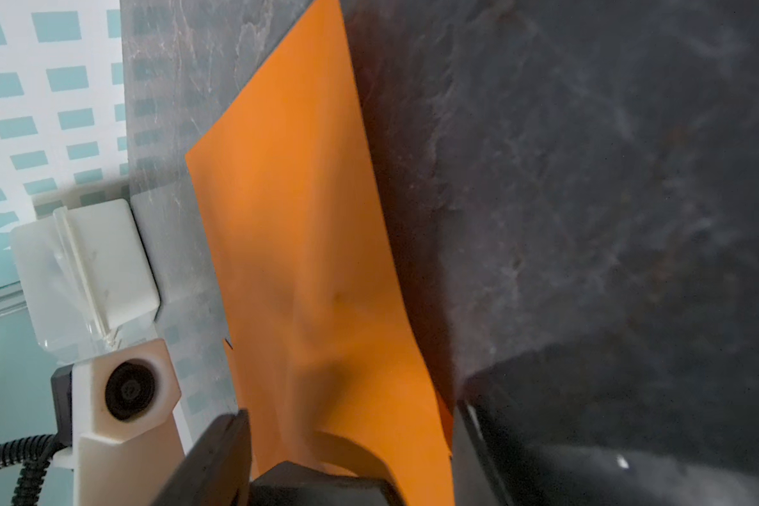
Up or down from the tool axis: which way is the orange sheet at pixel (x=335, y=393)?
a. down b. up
a.

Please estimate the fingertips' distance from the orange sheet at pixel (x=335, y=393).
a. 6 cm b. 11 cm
a.

